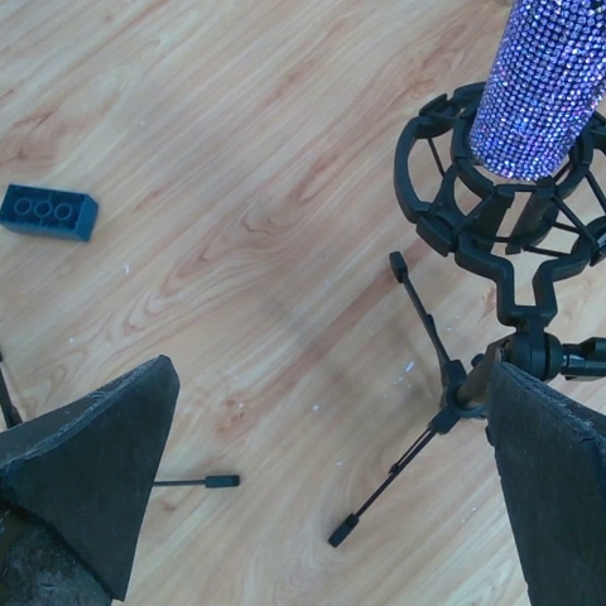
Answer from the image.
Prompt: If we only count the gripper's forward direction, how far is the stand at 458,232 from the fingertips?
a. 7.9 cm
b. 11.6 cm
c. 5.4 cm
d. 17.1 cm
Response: a

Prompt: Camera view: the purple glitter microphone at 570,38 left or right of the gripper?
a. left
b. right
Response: b

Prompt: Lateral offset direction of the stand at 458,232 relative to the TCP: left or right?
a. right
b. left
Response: a

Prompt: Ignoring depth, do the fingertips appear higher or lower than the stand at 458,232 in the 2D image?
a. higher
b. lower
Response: b

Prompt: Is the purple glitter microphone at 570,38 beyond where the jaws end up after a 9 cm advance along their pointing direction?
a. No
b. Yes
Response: a

